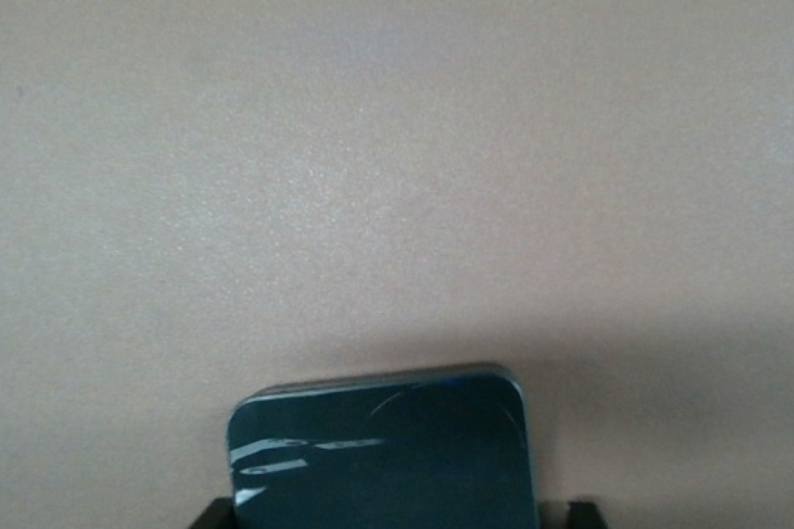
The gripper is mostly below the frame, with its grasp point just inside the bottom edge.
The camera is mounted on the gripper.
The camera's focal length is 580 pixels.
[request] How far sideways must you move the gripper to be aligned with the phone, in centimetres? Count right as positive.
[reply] -0.5
